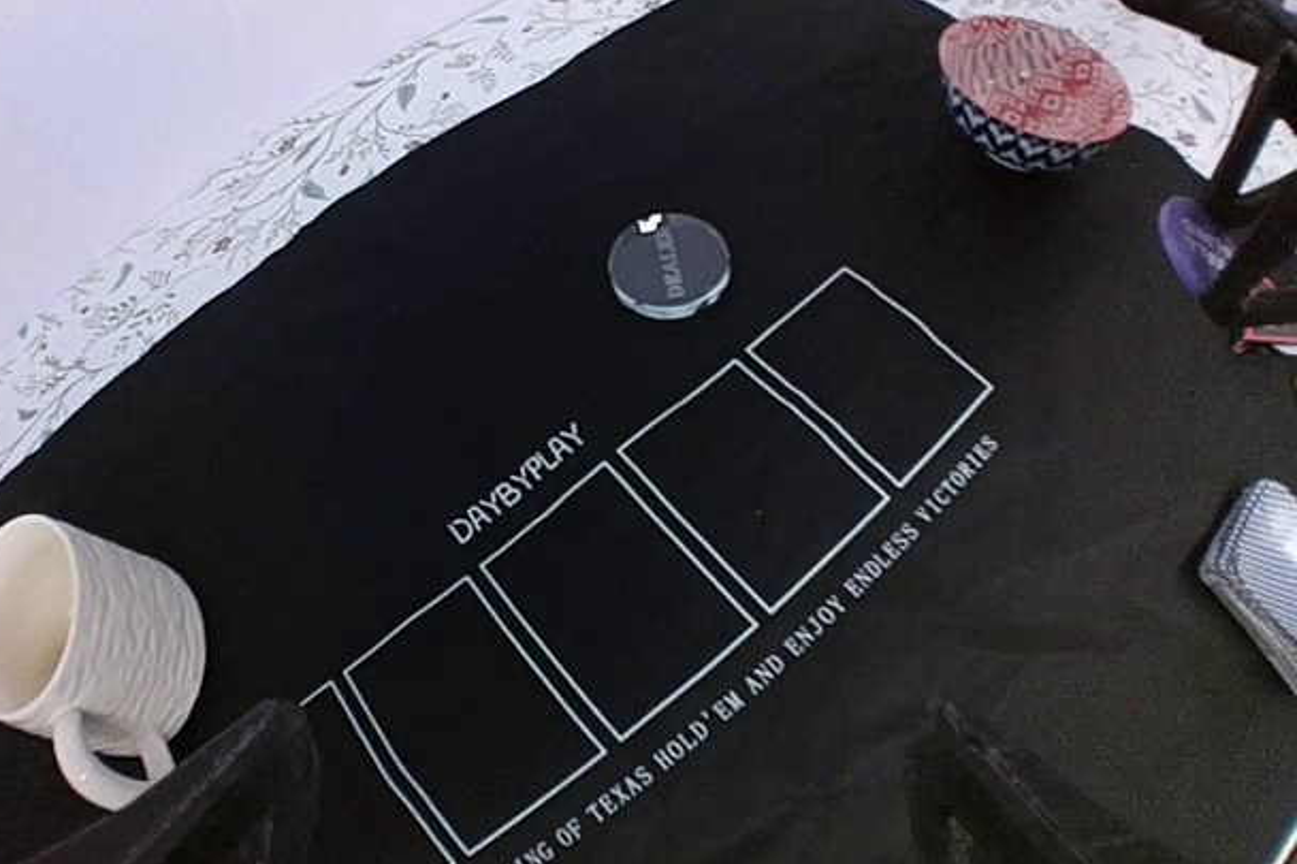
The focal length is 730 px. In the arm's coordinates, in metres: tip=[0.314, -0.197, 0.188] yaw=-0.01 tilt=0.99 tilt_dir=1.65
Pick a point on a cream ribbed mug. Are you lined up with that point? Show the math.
Cream ribbed mug: pixel (82, 641)
Going straight down, the gripper lands at: (670, 763)
Gap right in the picture: about -0.219 m
Gap up in the picture: about 0.021 m
Picture right, in the arm's axes = (cos(yaw), sin(yaw)) = (cos(-0.01), sin(-0.01)) = (1.000, -0.010)
Picture up, in the arm's axes = (-sin(yaw), cos(yaw)) = (0.010, 1.000)
Move = gap right * picture right + gap up * picture up = -0.219 * (1.000, -0.010) + 0.021 * (0.010, 1.000) = (-0.219, 0.023) m
New position = tip + move = (0.314, -0.197) + (-0.219, 0.023) = (0.095, -0.174) m
Length of the move = sqrt((-0.219)^2 + 0.023^2) = 0.220 m
Lined up (within 0.02 m)? 0.220 >= 0.02, so no
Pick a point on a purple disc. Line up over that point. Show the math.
Purple disc: pixel (1199, 250)
Going straight down, the gripper lands at: (670, 763)
Gap right in the picture: about 0.199 m
Gap up in the picture: about 0.135 m
Picture right, in the arm's axes = (cos(yaw), sin(yaw)) = (cos(-0.01), sin(-0.01)) = (1.000, -0.010)
Picture up, in the arm's axes = (-sin(yaw), cos(yaw)) = (0.010, 1.000)
Move = gap right * picture right + gap up * picture up = 0.199 * (1.000, -0.010) + 0.135 * (0.010, 1.000) = (0.200, 0.133) m
New position = tip + move = (0.314, -0.197) + (0.200, 0.133) = (0.514, -0.064) m
Length of the move = sqrt(0.200^2 + 0.133^2) = 0.240 m
Lined up before the move (within 0.02 m)? 0.240 >= 0.02, so no
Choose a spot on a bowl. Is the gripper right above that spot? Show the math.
Bowl: pixel (1033, 92)
Going straight down, the gripper lands at: (670, 763)
Gap right in the picture: about 0.244 m
Gap up in the picture: about 0.341 m
Picture right, in the arm's axes = (cos(yaw), sin(yaw)) = (cos(-0.01), sin(-0.01)) = (1.000, -0.010)
Picture up, in the arm's axes = (-sin(yaw), cos(yaw)) = (0.010, 1.000)
Move = gap right * picture right + gap up * picture up = 0.244 * (1.000, -0.010) + 0.341 * (0.010, 1.000) = (0.247, 0.339) m
New position = tip + move = (0.314, -0.197) + (0.247, 0.339) = (0.561, 0.142) m
Length of the move = sqrt(0.247^2 + 0.339^2) = 0.419 m
Lined up (within 0.02 m)? 0.419 >= 0.02, so no
